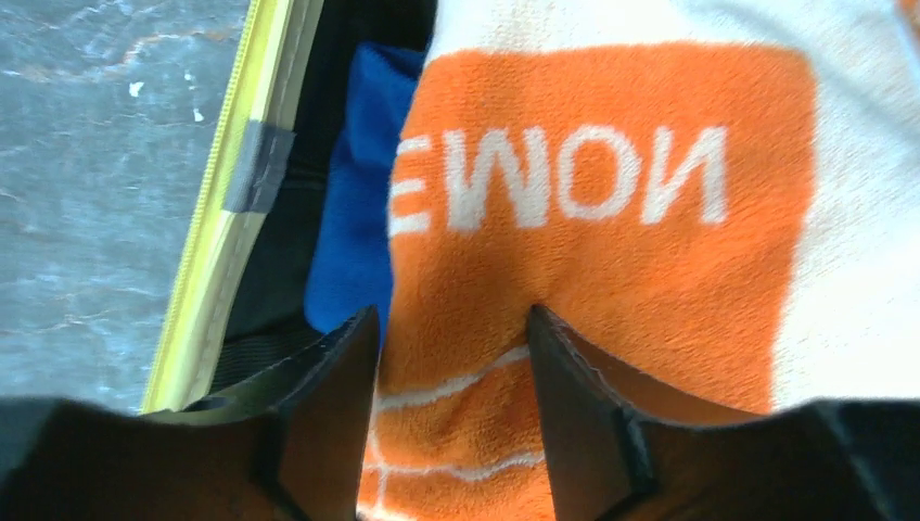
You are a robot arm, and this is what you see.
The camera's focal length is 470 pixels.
the blue garment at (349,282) distance (gripper tips) ... 6.1 centimeters.
